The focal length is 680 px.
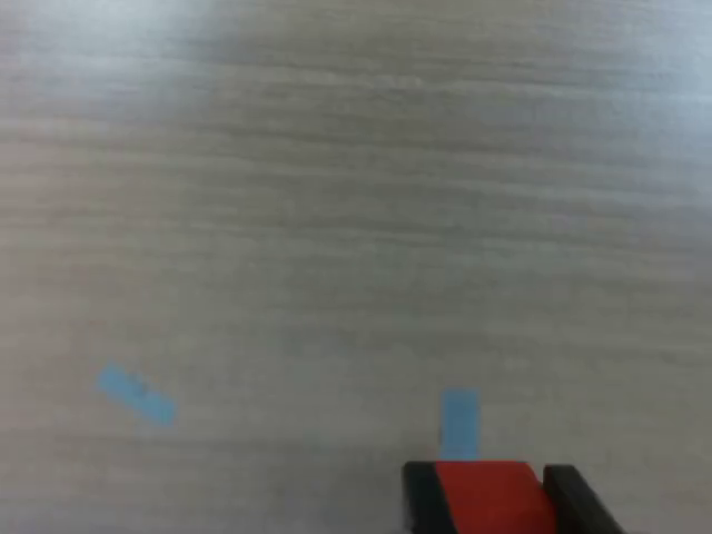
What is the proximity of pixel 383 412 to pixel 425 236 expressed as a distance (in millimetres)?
53

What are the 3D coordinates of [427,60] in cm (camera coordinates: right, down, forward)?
(1.9, -5.4, 17.8)

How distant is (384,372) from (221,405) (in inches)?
1.86

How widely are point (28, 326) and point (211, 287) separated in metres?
0.051

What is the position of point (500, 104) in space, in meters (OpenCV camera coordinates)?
(0.038, -0.044, 0.181)

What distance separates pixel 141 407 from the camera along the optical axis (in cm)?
19.4

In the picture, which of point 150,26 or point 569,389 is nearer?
point 150,26

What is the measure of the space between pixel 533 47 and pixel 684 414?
0.114 metres

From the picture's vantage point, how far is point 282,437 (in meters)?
0.197

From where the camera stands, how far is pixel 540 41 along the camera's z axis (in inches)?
7.01

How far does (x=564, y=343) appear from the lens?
0.195 metres

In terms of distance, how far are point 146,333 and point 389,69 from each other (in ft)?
0.320

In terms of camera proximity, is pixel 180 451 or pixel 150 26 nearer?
pixel 150 26

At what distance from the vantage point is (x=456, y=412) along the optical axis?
0.648 feet

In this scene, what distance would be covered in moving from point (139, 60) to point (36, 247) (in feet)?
0.187

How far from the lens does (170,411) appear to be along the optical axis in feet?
0.638

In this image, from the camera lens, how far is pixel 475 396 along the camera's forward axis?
19.7 centimetres

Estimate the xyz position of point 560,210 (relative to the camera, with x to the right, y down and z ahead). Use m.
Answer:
(0.056, -0.016, 0.187)

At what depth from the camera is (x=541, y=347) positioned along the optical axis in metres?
0.195

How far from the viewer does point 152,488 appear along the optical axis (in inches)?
7.84
